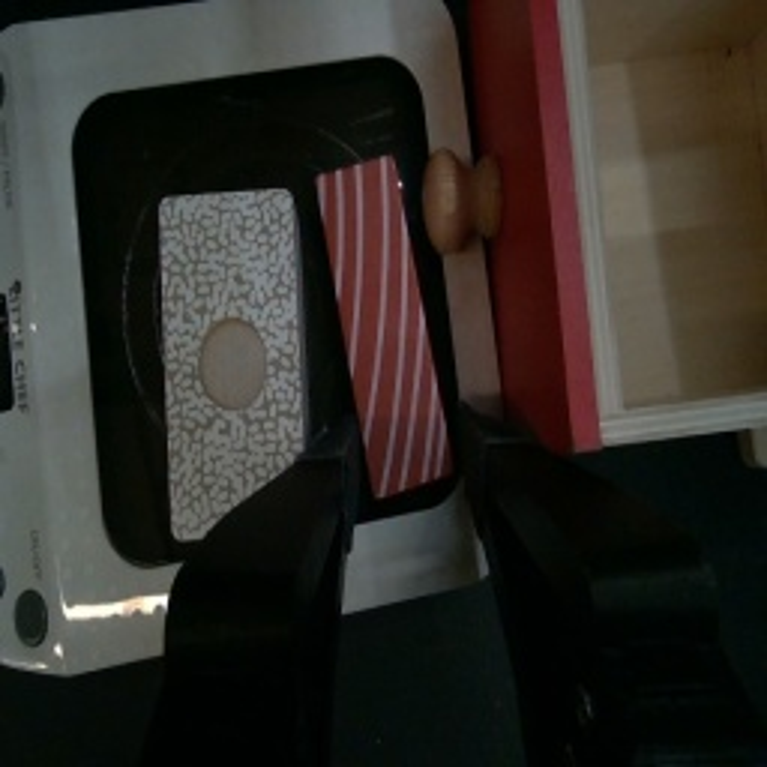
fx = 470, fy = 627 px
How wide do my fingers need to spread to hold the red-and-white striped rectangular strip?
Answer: Looks like 1.0 in.
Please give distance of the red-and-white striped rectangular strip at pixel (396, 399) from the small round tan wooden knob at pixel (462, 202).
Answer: It comes to 1.9 in.
